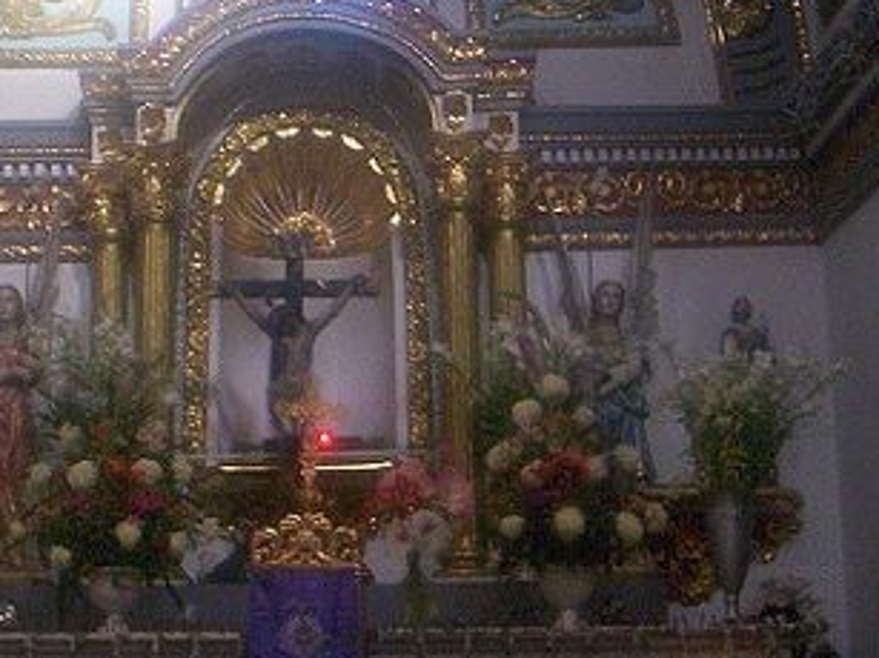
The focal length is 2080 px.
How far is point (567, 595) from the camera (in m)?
10.211
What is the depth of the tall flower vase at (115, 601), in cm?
1018.8
